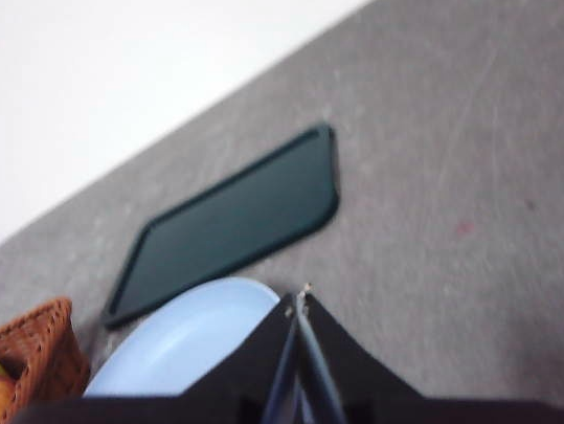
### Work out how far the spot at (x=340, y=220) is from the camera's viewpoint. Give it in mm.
361

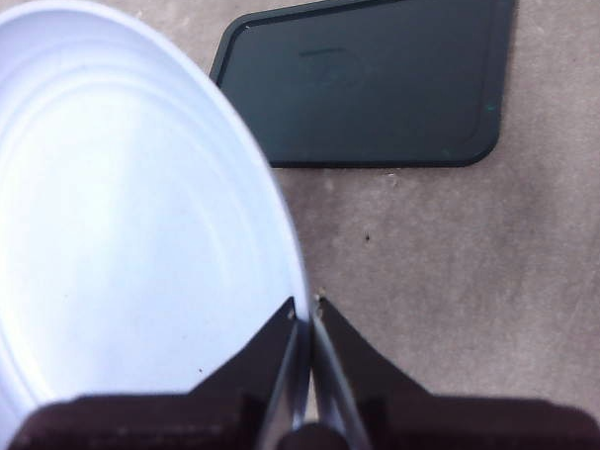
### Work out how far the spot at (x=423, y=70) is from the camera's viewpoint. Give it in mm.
335

